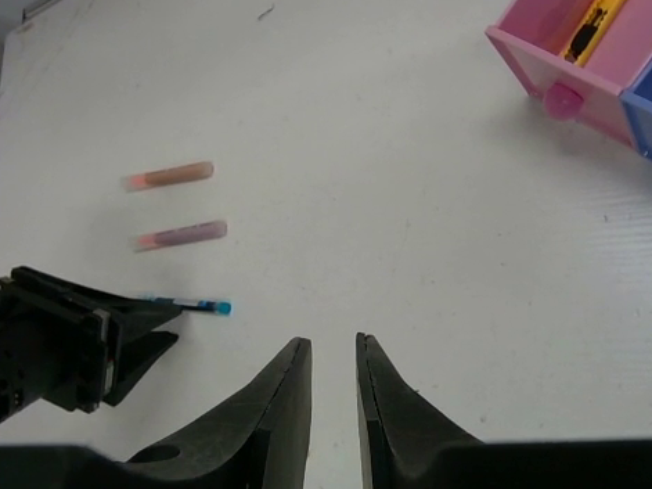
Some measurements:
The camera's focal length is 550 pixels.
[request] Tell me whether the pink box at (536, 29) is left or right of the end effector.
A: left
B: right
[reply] B
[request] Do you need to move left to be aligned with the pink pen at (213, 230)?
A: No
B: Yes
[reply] B
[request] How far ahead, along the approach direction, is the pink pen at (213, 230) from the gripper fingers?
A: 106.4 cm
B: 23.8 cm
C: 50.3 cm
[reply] B
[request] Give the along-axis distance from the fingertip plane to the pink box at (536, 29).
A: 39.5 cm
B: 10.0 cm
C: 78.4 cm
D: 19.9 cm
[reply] D
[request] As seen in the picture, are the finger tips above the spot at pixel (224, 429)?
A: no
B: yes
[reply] B
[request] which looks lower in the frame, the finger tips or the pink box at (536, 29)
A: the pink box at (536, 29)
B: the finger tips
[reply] B
